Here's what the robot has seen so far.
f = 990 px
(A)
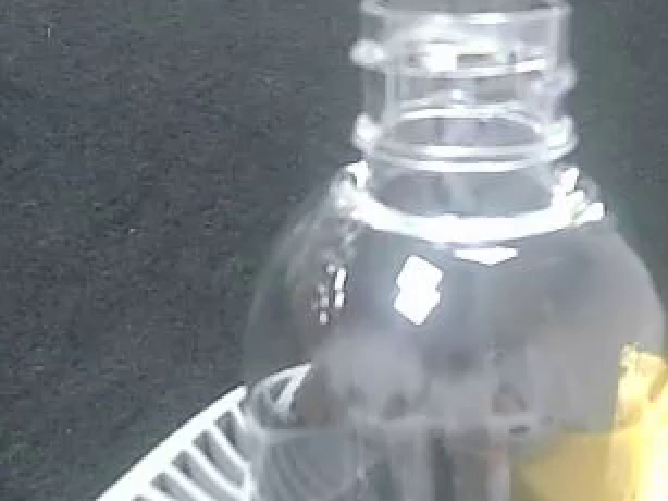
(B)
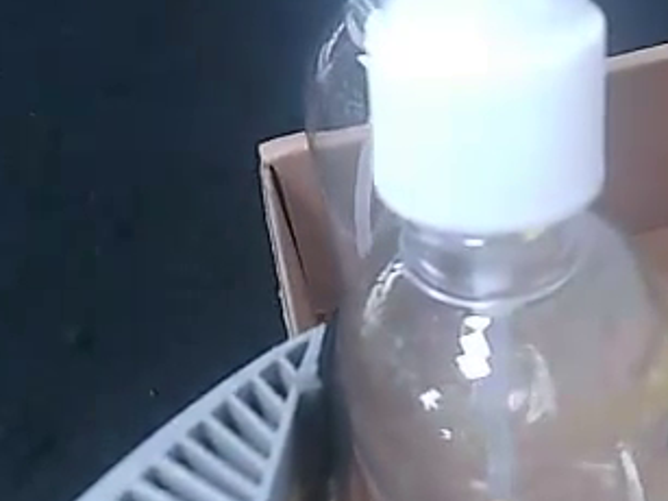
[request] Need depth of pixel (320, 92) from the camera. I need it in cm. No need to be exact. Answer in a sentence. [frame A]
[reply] The camera is 32 cm from pixel (320, 92).
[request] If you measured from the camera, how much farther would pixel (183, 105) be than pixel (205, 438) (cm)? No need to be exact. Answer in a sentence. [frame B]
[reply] Pixel (183, 105) sits 23 cm further back.
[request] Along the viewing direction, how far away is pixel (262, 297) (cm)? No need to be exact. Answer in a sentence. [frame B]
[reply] Pixel (262, 297) sits about 27 cm away.
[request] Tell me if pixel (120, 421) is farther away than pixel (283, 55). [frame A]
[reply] No
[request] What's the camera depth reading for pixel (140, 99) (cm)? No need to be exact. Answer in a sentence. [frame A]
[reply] The camera is 31 cm from pixel (140, 99).
